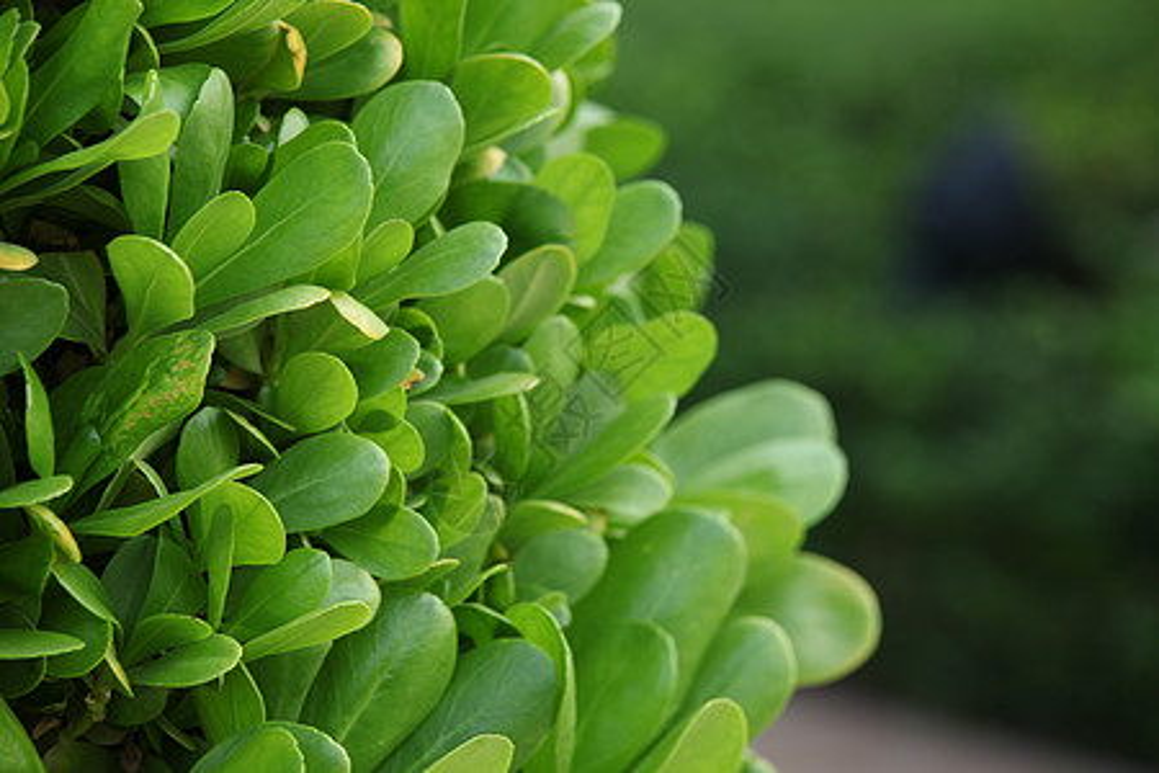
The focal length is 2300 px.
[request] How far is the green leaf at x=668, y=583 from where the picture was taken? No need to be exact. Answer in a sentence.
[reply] The camera is separated from the green leaf at x=668, y=583 by 378 mm.
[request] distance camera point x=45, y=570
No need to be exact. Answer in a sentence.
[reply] The photo places point x=45, y=570 at a depth of 345 mm.
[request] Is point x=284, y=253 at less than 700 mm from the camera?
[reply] yes
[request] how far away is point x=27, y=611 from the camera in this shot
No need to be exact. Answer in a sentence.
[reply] Along the camera's viewing axis, point x=27, y=611 is 347 mm out.
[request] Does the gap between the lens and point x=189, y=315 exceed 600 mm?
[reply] no
